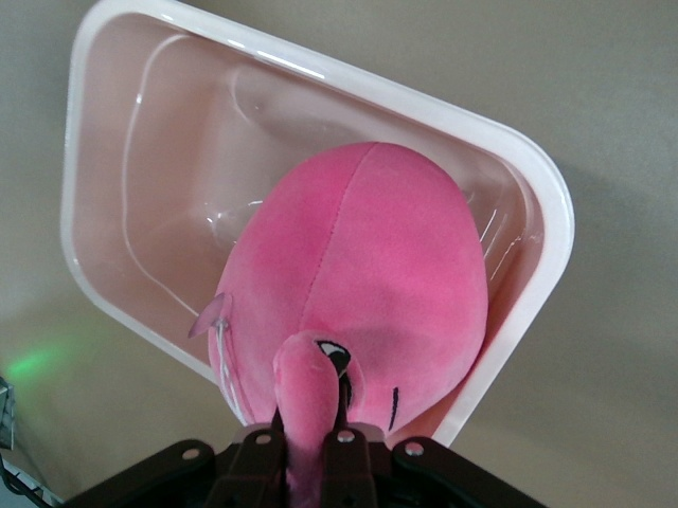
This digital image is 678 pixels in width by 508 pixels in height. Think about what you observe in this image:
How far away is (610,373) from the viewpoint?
33.7cm

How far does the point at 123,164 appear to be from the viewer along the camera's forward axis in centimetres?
33.0

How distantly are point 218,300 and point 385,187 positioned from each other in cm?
9.0

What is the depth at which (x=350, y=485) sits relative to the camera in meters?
0.089

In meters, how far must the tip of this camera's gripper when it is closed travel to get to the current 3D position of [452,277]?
0.079

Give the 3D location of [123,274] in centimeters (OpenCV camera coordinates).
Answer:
(-19.2, 1.7, 35.9)

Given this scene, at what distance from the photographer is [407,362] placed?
0.544ft

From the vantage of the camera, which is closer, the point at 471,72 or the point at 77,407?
the point at 471,72

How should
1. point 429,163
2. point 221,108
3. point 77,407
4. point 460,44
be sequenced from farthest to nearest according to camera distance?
point 77,407, point 221,108, point 460,44, point 429,163

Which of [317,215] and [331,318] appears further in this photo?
[317,215]

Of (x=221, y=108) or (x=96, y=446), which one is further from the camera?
(x=96, y=446)

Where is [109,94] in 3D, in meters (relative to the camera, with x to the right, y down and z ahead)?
(-0.166, -0.116, 0.291)

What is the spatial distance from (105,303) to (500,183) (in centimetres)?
33.4

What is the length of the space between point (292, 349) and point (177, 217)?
32.9 centimetres

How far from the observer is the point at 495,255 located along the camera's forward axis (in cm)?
34.2

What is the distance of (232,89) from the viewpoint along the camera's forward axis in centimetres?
38.0

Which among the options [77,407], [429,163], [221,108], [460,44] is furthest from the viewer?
[77,407]

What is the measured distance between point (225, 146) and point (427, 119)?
260 mm

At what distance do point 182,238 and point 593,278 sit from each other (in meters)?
0.375

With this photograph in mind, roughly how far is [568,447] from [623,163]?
9.88 inches

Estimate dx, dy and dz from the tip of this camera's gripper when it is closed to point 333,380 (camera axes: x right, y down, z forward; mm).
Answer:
(8, -21, -38)

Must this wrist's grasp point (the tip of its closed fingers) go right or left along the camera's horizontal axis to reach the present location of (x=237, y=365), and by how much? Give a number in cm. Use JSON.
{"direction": "left", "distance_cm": 3.1}

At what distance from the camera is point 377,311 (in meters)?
0.164

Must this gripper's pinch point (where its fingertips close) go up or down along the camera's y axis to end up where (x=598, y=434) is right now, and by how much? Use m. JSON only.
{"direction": "down", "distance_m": 0.097}

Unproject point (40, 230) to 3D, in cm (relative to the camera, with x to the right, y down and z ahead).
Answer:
(-40.0, -3.4, 54.0)

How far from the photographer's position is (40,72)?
0.464 metres

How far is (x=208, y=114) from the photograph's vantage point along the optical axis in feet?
1.262
